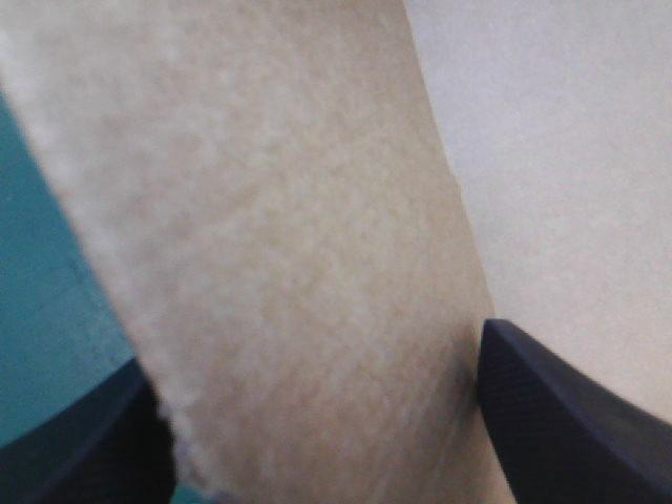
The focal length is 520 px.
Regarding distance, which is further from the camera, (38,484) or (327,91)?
(327,91)

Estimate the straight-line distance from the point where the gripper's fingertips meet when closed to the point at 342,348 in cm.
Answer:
3.5

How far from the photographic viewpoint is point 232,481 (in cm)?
6.4

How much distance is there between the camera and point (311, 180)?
0.294ft

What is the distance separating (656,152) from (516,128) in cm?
4.4

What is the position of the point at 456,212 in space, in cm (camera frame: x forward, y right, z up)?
(15.5, 3.7, 0.4)

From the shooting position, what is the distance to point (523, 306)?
0.561 feet

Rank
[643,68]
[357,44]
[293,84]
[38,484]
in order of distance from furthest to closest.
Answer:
[643,68]
[357,44]
[293,84]
[38,484]

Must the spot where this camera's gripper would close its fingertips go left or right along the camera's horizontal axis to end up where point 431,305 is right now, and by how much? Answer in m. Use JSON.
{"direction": "right", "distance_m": 0.021}

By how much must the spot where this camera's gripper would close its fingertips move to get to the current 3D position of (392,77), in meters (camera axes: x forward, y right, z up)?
(0.012, 0.014, 0.070)

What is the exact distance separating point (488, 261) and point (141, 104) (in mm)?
130

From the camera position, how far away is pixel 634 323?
172mm

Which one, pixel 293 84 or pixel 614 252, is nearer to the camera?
pixel 293 84

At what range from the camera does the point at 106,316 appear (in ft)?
0.564

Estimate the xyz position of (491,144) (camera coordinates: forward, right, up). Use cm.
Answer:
(16.0, 4.9, 2.5)

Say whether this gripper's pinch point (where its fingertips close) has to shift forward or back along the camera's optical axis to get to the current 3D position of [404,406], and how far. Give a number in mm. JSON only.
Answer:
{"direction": "back", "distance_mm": 20}

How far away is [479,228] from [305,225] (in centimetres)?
9.5

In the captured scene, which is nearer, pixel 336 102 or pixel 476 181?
pixel 336 102

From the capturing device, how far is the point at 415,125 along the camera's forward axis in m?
0.140

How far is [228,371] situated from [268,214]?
2.4 centimetres

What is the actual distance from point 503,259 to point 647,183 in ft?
0.161

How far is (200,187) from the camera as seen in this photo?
6.9 cm

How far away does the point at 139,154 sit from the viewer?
62 millimetres

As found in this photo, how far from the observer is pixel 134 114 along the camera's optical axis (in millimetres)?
63

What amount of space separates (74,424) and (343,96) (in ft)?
0.246

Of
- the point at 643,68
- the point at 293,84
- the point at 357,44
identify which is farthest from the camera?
the point at 643,68

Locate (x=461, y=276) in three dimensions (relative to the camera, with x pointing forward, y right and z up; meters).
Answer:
(0.145, 0.036, -0.014)
